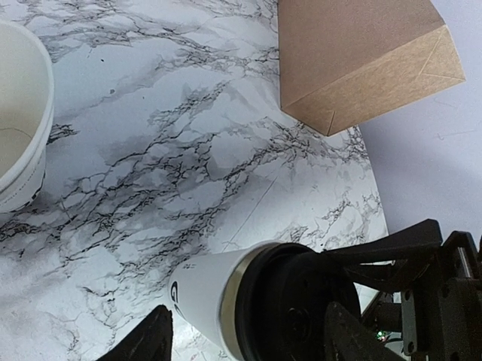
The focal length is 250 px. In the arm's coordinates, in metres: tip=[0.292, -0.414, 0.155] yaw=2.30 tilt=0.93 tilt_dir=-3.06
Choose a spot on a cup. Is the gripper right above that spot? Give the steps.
Cup: at (258, 300)
Where the gripper would land: (144, 280)
Error right in the picture ≈ 0.017 m
Error up in the picture ≈ 0.004 m
Picture right, in the arm's axes = (cos(yaw), sin(yaw)) = (cos(2.30), sin(2.30)) = (-0.666, 0.746)
Picture up, in the arm's axes = (-sin(yaw), cos(yaw)) = (-0.746, -0.666)
Move = error right * picture right + error up * picture up = 0.017 * (-0.666, 0.746) + 0.004 * (-0.746, -0.666) = (-0.014, 0.010) m
New position = tip + move = (0.292, -0.414) + (-0.014, 0.010) = (0.278, -0.404) m
Length of the move = sqrt((-0.014)^2 + 0.010^2) = 0.017 m
Lined up (within 0.02 m)? 0.017 < 0.02, so yes
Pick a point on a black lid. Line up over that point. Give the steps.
Black lid: at (290, 283)
Where the gripper would land: (144, 280)
Error right in the picture ≈ 0.028 m
Error up in the picture ≈ 0.011 m
Picture right, in the arm's axes = (cos(yaw), sin(yaw)) = (cos(2.30), sin(2.30)) = (-0.666, 0.746)
Picture up, in the arm's axes = (-sin(yaw), cos(yaw)) = (-0.746, -0.666)
Move = error right * picture right + error up * picture up = 0.028 * (-0.666, 0.746) + 0.011 * (-0.746, -0.666) = (-0.027, 0.014) m
New position = tip + move = (0.292, -0.414) + (-0.027, 0.014) = (0.265, -0.400) m
Length of the move = sqrt((-0.027)^2 + 0.014^2) = 0.030 m
Lined up before the move (within 0.02 m)? 0.030 >= 0.02, so no
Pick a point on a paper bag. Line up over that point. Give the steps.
Paper bag: at (358, 59)
Where the gripper would land: (144, 280)
Error right in the picture ≈ 0.178 m
Error up in the picture ≈ 0.242 m
Picture right, in the arm's axes = (cos(yaw), sin(yaw)) = (cos(2.30), sin(2.30)) = (-0.666, 0.746)
Picture up, in the arm's axes = (-sin(yaw), cos(yaw)) = (-0.746, -0.666)
Move = error right * picture right + error up * picture up = 0.178 * (-0.666, 0.746) + 0.242 * (-0.746, -0.666) = (-0.299, -0.028) m
New position = tip + move = (0.292, -0.414) + (-0.299, -0.028) = (-0.007, -0.442) m
Length of the move = sqrt((-0.299)^2 + (-0.028)^2) = 0.300 m
Lined up before the move (within 0.02 m)? 0.300 >= 0.02, so no
